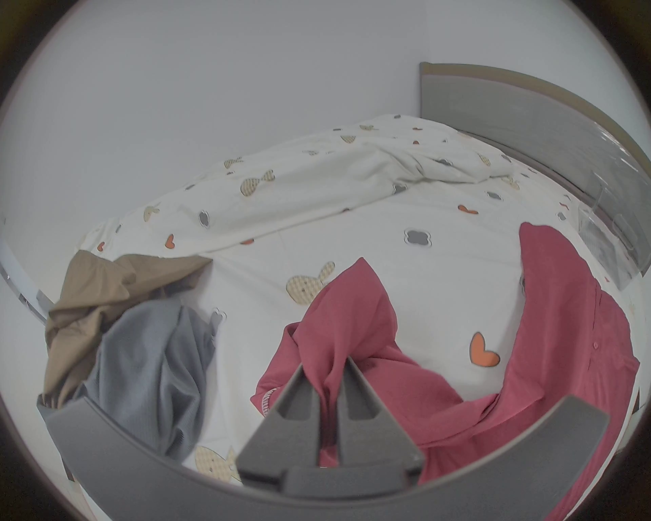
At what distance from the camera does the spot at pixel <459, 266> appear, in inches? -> The spot at pixel <459, 266> lies at roughly 8.3 inches from the camera.
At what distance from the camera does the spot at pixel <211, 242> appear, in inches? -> The spot at pixel <211, 242> lies at roughly 13.8 inches from the camera.
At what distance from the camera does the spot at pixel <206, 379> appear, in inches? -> The spot at pixel <206, 379> lies at roughly 6.3 inches from the camera.
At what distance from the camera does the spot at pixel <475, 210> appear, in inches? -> The spot at pixel <475, 210> lies at roughly 11.0 inches from the camera.
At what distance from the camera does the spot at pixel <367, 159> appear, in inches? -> The spot at pixel <367, 159> lies at roughly 13.0 inches from the camera.
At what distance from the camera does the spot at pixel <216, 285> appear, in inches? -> The spot at pixel <216, 285> lies at roughly 10.5 inches from the camera.
